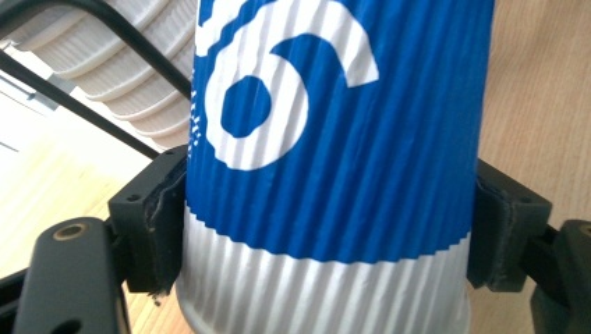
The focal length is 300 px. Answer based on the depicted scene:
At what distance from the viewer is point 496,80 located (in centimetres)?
15.1

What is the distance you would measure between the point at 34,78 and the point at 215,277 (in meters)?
0.138

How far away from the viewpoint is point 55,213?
28.2 centimetres

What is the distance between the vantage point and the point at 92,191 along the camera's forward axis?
27.2 cm

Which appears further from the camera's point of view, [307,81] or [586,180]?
[586,180]

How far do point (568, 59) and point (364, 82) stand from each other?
15.0 cm

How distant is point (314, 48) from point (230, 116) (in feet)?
0.066

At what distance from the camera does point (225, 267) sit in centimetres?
6.3

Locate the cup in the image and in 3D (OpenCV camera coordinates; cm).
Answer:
[335,173], at (0.7, 0.1, 5.5)

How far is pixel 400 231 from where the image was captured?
0.186ft

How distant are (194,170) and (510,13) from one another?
194mm

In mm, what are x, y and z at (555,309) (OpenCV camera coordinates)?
(52, 29, 60)

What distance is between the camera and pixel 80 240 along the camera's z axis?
0.210ft

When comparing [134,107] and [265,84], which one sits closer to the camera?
[265,84]

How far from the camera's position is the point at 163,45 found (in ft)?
0.406

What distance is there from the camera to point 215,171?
6.2cm

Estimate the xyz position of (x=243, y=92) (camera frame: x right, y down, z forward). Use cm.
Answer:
(-1.0, -1.4, 5.7)

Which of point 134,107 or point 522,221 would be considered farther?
point 134,107
